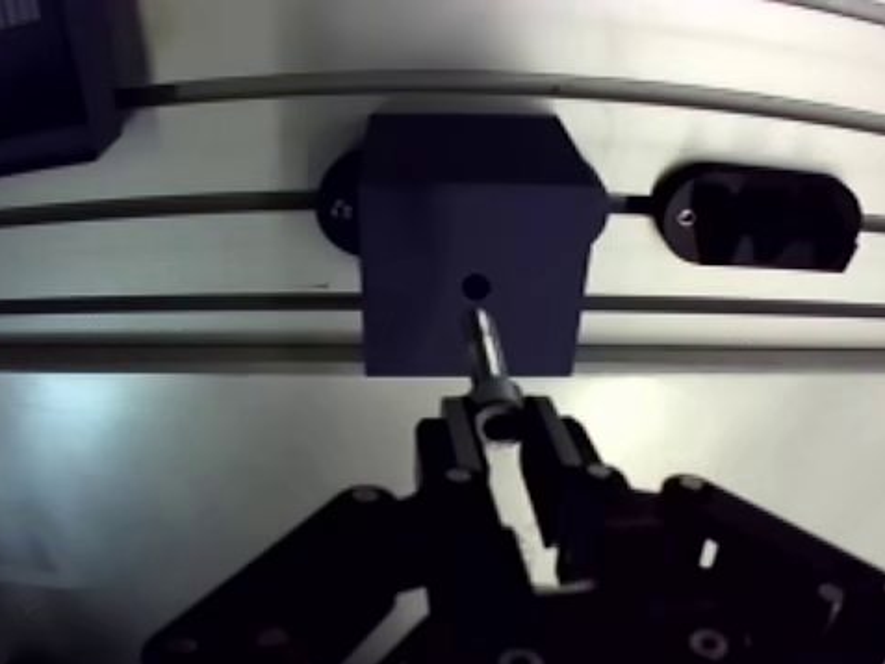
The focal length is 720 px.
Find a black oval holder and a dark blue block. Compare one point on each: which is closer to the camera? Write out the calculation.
Black oval holder: pixel (750, 216), depth: about 25.1 cm
Dark blue block: pixel (475, 242), depth: about 22.0 cm
Depths: 22.0 < 25.1
Closer to the camera: dark blue block
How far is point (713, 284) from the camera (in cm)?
30.1
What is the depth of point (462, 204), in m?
0.213
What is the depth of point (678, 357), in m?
0.323
